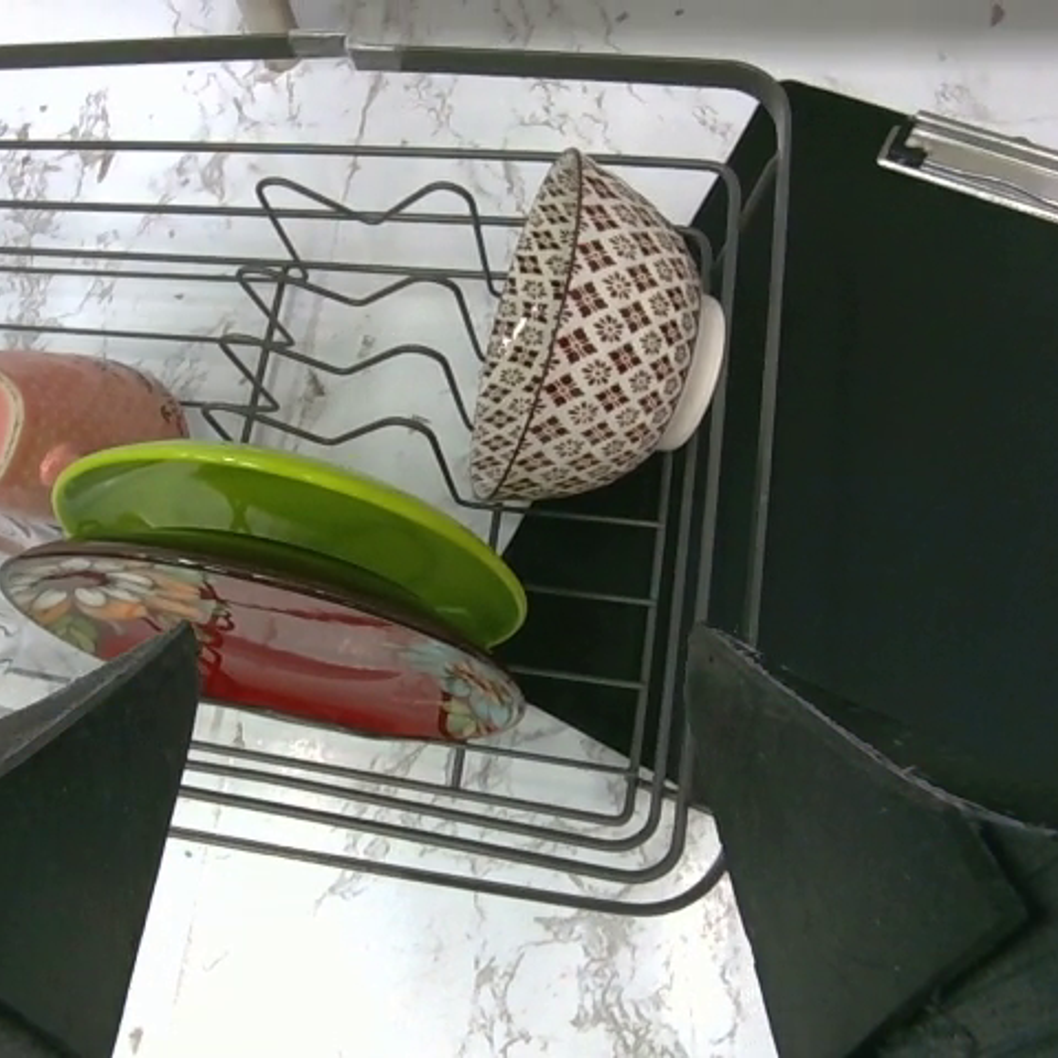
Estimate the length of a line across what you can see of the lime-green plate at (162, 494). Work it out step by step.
Actual size: about 12.7 cm
Opposite edges: (71, 465), (518, 585)
Size in the image = sqrt((518 - 71)^2 + (585 - 465)^2) = 463 px
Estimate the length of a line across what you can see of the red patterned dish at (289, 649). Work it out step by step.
Actual size: about 15.3 cm
Opposite edges: (0, 574), (524, 705)
Size in the image = sqrt((524 - 0)^2 + (705 - 574)^2) = 540 px
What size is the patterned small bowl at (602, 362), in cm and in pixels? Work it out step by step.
Actual size: about 9.0 cm
Opposite edges: (570, 494), (644, 199)
Size in the image = sqrt((644 - 570)^2 + (494 - 199)^2) = 304 px
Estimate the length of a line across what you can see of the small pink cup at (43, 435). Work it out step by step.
Actual size: about 5.6 cm
Opposite edges: (35, 513), (53, 353)
Size in the image = sqrt((53 - 35)^2 + (513 - 353)^2) = 161 px
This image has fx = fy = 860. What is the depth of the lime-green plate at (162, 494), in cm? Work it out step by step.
Depth = focal length * actual size / size in the image = 860 * 12.7 / 463 = 23.6 cm
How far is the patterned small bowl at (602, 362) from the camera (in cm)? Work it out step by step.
Depth = focal length * actual size / size in the image = 860 * 9.0 / 304 = 25.5 cm
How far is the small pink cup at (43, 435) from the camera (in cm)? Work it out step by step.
Depth = focal length * actual size / size in the image = 860 * 5.6 / 161 = 29.9 cm
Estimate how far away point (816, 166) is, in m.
0.379
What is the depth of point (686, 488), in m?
0.302
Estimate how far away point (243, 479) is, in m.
0.213
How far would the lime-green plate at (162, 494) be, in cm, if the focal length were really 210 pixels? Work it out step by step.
Depth = focal length * actual size / size in the image = 210 * 12.7 / 463 = 5.8 cm
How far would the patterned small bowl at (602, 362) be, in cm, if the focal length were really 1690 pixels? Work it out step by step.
Depth = focal length * actual size / size in the image = 1690 * 9.0 / 304 = 50.0 cm
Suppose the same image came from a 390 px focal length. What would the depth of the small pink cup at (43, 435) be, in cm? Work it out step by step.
Depth = focal length * actual size / size in the image = 390 * 5.6 / 161 = 13.6 cm
